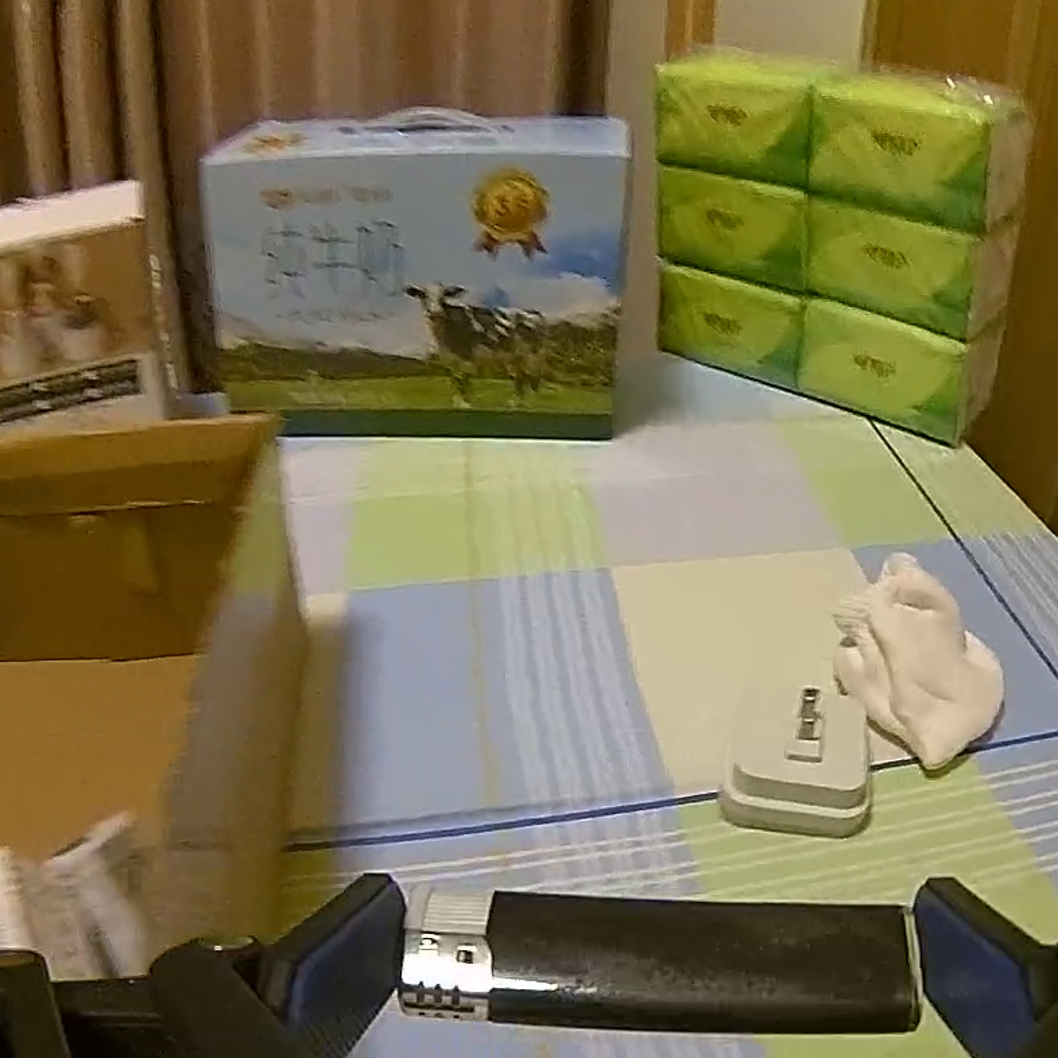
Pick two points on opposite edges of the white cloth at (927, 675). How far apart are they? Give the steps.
Real span ≈ 8.9 cm
Edge pixels: (855, 596), (980, 734)
Span in the image = √((980 − 855)² + (734 − 596)²) = 186 px
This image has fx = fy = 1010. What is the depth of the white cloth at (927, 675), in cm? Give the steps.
Depth = focal length × real span ÷ span in the image = 1010 × 8.9 ÷ 186 = 48.3 cm
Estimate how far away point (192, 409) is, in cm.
67.0
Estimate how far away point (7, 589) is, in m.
0.43
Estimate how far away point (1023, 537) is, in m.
0.63
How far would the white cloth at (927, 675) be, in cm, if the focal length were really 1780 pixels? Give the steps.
Depth = focal length × real span ÷ span in the image = 1780 × 8.9 ÷ 186 = 85.2 cm
